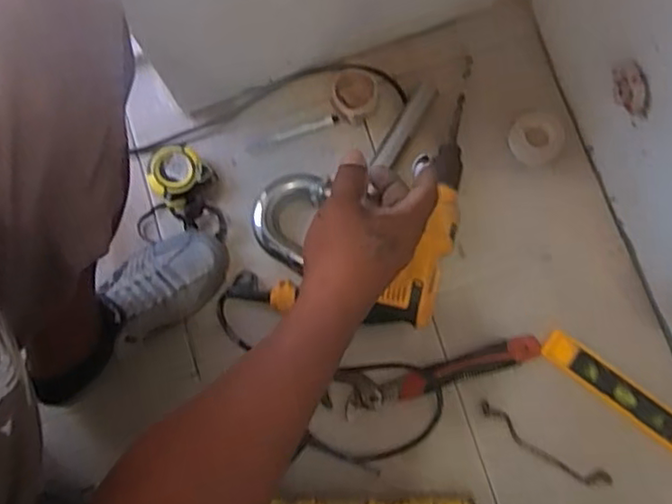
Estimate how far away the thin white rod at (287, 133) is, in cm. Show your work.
Edge pixels: (246, 150), (338, 119)
Physical size ≈ 12.8 cm
Apparent size = sqrt((338 - 246)^2 + (150 - 119)^2) = 97 px
Focal length ≈ 630 px
Distance from the camera = focal length * physical size / apparent size = 630 * 12.8 / 97 = 83.1 cm
